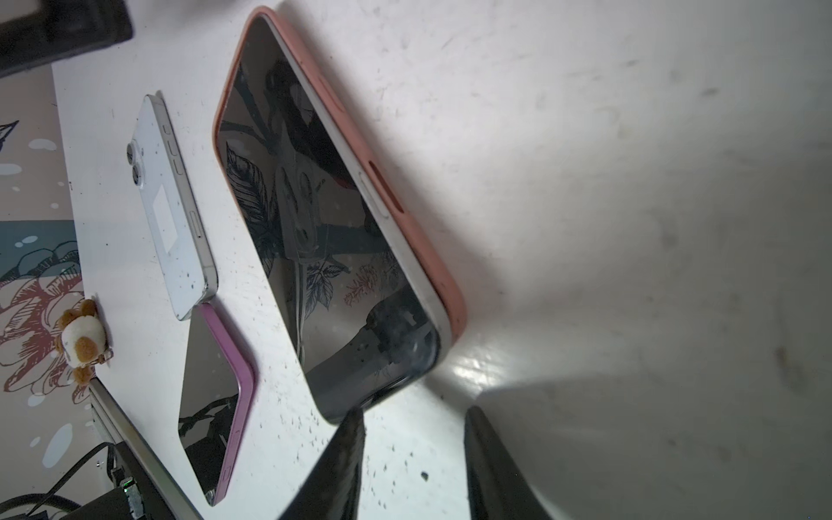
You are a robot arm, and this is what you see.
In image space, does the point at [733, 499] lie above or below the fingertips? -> The point at [733, 499] appears below the fingertips in the image.
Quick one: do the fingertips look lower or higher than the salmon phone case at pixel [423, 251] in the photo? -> The fingertips are lower in the photo.
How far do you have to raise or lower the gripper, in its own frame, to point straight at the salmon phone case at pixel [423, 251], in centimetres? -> It's 4.8 cm up.
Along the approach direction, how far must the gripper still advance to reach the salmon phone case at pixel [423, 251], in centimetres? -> Estimated 1.9 cm.
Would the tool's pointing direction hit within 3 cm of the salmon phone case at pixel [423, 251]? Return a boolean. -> False
